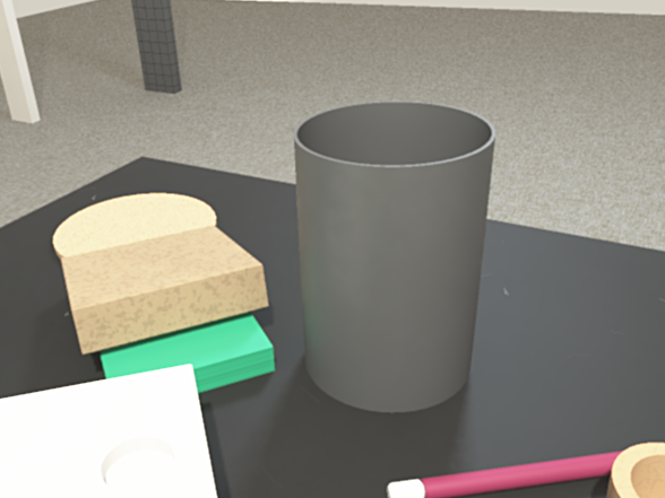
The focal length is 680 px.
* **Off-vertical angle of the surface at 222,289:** 12°
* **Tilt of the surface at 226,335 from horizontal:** 0°
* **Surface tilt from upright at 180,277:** 79°
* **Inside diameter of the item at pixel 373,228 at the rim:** 6.9 centimeters
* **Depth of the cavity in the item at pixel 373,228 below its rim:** 9.5 centimeters
